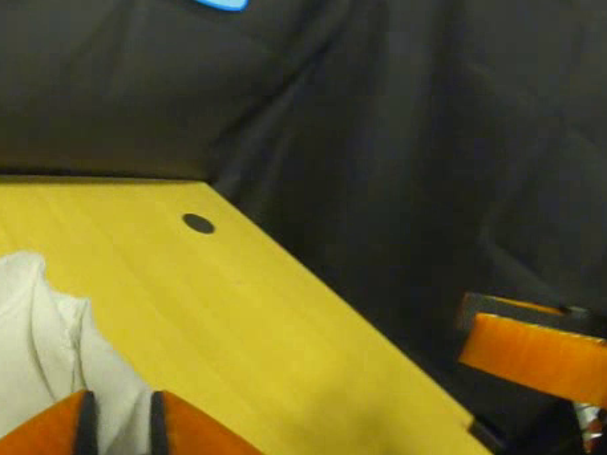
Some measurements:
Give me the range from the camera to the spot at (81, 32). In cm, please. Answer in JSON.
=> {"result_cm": 37.3}
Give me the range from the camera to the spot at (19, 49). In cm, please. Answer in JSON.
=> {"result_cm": 32.7}
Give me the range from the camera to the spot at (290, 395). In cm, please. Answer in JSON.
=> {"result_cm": 36.0}
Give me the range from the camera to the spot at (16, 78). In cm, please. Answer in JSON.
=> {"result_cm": 34.8}
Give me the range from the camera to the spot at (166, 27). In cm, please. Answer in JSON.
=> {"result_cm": 45.5}
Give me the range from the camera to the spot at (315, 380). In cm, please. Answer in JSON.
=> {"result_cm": 39.6}
